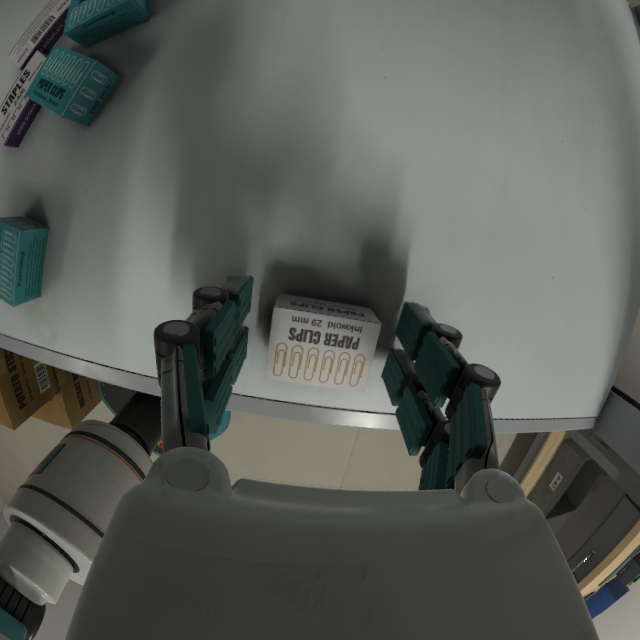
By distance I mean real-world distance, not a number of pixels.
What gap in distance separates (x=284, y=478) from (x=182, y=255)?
142.4cm

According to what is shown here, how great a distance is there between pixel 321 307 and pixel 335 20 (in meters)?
0.175

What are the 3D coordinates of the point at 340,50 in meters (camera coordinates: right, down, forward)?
(0.012, -0.154, 0.131)

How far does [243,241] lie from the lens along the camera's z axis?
16.3 cm

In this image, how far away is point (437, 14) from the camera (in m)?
0.121

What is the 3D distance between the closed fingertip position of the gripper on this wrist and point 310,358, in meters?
0.010

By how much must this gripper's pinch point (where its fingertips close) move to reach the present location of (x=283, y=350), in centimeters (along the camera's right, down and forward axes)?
(-1.9, 0.3, 0.2)

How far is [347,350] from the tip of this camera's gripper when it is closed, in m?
0.013

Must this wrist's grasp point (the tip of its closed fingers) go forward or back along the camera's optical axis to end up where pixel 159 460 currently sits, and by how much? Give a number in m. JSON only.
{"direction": "back", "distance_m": 0.101}

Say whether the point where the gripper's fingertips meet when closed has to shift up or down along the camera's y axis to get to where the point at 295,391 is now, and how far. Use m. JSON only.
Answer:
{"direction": "down", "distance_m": 0.033}

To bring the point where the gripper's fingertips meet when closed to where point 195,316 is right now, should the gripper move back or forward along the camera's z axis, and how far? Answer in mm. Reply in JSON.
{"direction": "back", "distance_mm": 45}

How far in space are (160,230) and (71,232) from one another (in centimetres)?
7.2

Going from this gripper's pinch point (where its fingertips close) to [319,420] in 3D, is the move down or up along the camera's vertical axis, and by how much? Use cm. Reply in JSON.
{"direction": "down", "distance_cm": 5.4}

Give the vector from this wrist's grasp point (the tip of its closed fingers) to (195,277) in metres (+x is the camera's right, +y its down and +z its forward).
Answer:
(-0.073, -0.036, 0.019)

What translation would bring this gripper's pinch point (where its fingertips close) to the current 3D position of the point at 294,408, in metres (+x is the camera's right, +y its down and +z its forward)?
(-0.018, 0.045, 0.046)

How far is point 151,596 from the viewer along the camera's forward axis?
0.024m

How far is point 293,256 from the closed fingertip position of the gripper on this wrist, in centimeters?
5.3

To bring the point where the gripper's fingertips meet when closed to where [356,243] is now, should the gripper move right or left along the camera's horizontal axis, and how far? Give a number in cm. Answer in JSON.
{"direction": "right", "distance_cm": 1.8}

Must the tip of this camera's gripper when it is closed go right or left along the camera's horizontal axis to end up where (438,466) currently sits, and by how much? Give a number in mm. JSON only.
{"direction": "right", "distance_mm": 39}

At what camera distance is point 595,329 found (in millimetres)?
190
